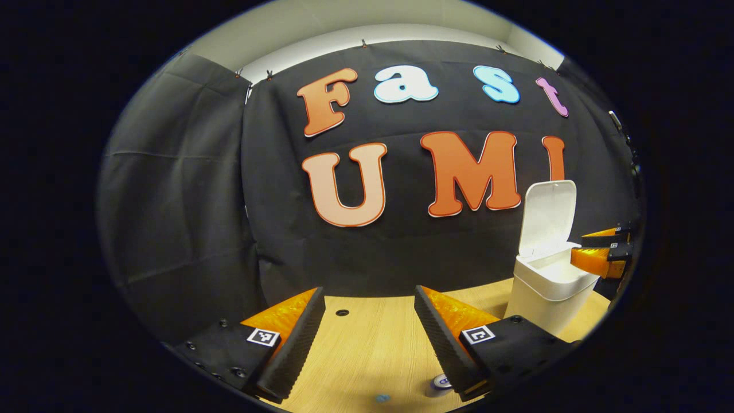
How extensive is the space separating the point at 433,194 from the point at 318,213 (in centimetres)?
39.4

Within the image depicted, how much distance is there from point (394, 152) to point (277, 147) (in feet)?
1.461

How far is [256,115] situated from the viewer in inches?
24.10

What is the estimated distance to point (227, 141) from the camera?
0.562m

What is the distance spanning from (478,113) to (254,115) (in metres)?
0.915

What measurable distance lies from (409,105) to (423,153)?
197 mm

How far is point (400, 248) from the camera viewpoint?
0.599 meters

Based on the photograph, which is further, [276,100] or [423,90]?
[276,100]

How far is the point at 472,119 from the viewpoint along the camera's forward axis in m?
0.474

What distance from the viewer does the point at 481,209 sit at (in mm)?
528

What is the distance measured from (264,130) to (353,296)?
0.855m

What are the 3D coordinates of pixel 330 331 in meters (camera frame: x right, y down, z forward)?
(-0.108, 0.406, 0.426)

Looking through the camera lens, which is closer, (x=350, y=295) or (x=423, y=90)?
(x=423, y=90)

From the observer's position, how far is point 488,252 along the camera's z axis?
54.8 cm

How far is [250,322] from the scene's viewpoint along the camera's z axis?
7.7cm

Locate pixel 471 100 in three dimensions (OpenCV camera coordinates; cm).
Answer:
(37.0, -44.6, 45.6)

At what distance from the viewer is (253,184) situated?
0.612m

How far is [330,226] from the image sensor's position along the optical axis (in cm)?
62.8

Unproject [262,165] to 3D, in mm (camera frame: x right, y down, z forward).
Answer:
(-408, -202, 613)

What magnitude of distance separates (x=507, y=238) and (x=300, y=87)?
1.103 meters
